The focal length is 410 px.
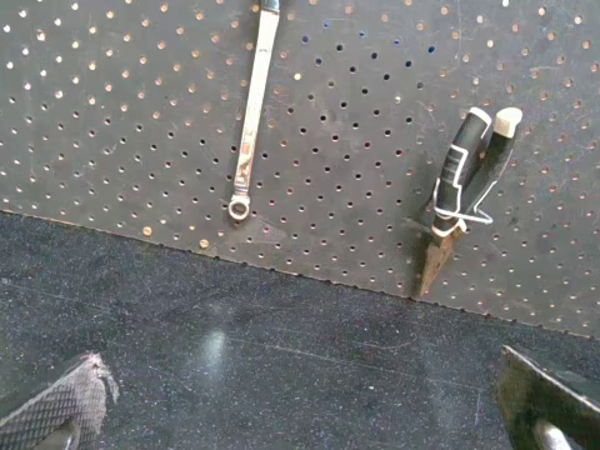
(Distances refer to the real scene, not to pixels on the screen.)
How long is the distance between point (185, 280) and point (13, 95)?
0.20 metres

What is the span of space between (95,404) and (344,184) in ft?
0.88

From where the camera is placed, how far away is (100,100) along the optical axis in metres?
0.32

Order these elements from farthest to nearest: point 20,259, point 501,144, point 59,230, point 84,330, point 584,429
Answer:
1. point 59,230
2. point 20,259
3. point 501,144
4. point 84,330
5. point 584,429

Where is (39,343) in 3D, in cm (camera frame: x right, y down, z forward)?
(-17.0, 7.7, 25.8)

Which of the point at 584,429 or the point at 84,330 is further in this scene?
the point at 84,330

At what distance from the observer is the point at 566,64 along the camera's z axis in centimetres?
29.1

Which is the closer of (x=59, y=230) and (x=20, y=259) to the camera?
(x=20, y=259)

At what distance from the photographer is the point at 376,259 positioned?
36.4 cm

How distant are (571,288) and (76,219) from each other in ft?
1.48

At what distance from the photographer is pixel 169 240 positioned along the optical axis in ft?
1.20

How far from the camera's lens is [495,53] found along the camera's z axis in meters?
0.29

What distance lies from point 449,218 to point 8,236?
14.41 inches

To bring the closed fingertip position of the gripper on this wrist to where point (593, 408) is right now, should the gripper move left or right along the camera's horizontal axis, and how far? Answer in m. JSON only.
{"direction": "right", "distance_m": 0.053}

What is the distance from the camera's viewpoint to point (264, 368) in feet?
0.92

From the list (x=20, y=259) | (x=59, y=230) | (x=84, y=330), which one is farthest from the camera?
(x=59, y=230)

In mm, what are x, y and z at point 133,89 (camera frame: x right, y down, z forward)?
(-130, -106, 312)

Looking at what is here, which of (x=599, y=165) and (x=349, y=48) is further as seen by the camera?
(x=599, y=165)

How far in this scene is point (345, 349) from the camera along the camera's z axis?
1.020ft

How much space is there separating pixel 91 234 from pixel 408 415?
11.88 inches

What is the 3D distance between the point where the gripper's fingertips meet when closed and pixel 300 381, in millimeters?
194

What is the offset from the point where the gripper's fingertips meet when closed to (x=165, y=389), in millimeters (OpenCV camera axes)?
(-82, 67, 154)

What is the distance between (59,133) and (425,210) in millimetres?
312

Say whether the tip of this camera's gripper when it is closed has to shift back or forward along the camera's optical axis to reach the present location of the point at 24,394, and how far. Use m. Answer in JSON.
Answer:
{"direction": "back", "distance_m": 0.024}

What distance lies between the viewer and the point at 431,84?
301 millimetres

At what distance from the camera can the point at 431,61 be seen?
29.4cm

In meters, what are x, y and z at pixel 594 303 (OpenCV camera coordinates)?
(0.268, 0.071, 0.373)
